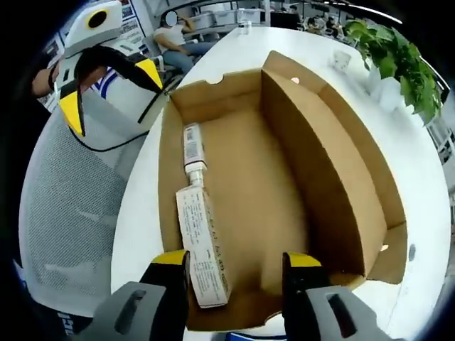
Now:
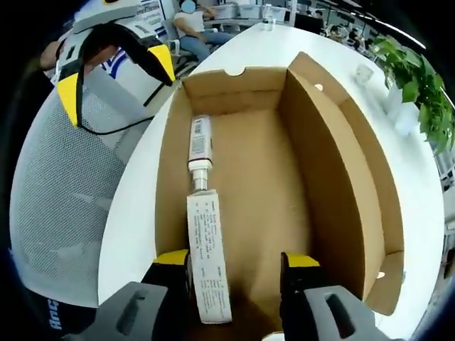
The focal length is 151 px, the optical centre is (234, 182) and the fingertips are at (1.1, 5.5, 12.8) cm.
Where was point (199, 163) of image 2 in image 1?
[194, 165]
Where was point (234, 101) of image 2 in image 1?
[219, 106]
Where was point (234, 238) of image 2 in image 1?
[232, 231]
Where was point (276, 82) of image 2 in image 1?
[254, 84]
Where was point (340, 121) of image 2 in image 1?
[320, 110]
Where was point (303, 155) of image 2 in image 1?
[288, 147]
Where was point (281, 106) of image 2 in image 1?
[262, 105]
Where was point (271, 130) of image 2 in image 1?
[256, 128]
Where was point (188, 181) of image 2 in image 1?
[186, 183]
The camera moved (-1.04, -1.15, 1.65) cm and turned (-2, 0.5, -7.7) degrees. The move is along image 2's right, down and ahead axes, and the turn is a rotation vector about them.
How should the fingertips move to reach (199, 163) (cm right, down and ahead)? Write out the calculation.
Match in image 1: (194, 165)
Lens distortion: small
Corrected for the turn = (194, 165) rotated by (2, -0.5, 7.7) degrees = (195, 154)
Parallax in y = 154 - 163 = -9 px, too small to triangulate
Depth by eye ≈ 17.4 cm
Right of the camera = (x - centre x) * depth / focal length = (199 - 234) * 17.4 / 151 = -4.0 cm
Down from the camera = (y - centre y) * depth / focal length = (163 - 182) * 17.4 / 151 = -2.2 cm
Offset = (right, down, depth) - fingertips = (-4.0, -2.2, 17.4) - (1.1, 5.5, 12.8) = (-5.1, -7.7, 4.6) cm
Is that point where the fingertips would close? no
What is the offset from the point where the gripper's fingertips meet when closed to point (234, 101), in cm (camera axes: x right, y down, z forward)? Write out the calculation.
Match in image 1: (219, 106)
Lens distortion: small
Corrected for the turn = (219, 106) rotated by (2, -0.5, 7.7) degrees = (228, 98)
Parallax in x = 228 - 234 = -6 px, too small to triangulate
Depth by eye ≈ 21.0 cm
Right of the camera ≈ 0.1 cm
Down from the camera ≈ -12.6 cm
Offset = (right, down, depth) - fingertips = (0.1, -12.6, 21.0) - (1.1, 5.5, 12.8) = (-1.0, -18.1, 8.2) cm
Is that point where the fingertips would close? no
